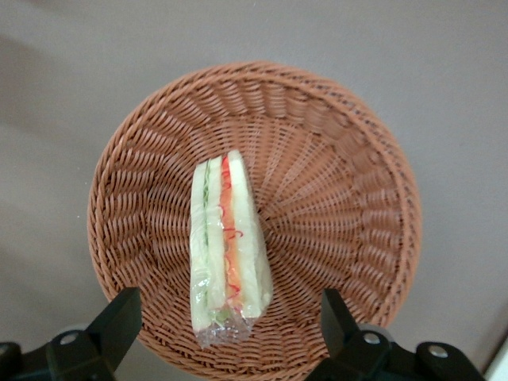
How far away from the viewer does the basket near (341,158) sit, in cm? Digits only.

29.4

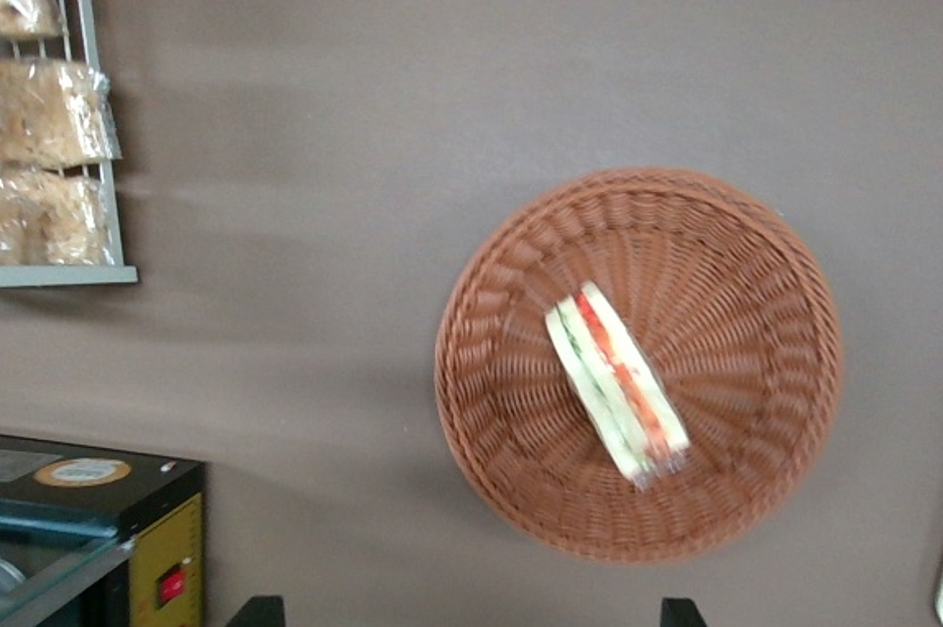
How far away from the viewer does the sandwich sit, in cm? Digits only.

42.7

